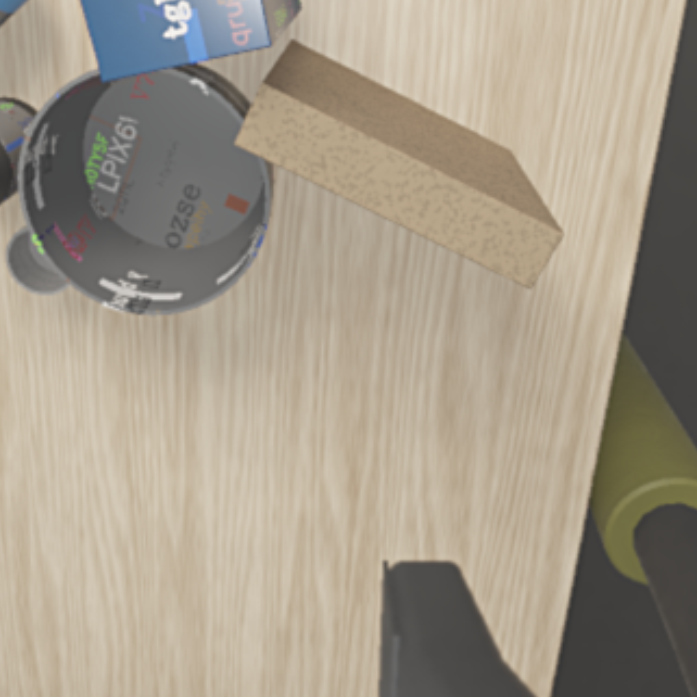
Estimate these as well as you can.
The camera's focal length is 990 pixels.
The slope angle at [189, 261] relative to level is 81°.
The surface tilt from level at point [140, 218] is 0°.
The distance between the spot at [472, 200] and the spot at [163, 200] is 0.256 metres.
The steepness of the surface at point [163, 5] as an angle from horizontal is 0°.
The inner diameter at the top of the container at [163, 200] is 0.132 metres.
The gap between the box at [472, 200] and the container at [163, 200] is 0.008 metres.
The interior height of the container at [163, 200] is 0.092 metres.
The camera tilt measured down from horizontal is 67°.
